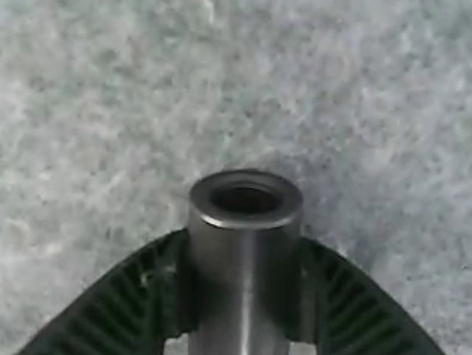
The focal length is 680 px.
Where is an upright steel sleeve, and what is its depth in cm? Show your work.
Position in the image: (242, 298)
Endpoints: (194, 282), (293, 282)
Span in the image = 293 - 194 = 99 px
Physical span ≈ 1.6 cm
Distance = focal length · physical span / span in the image = 680 · 1.6 / 99 = 11.0 cm
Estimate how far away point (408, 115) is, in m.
0.12
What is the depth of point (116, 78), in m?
0.12
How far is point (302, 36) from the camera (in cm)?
11.4
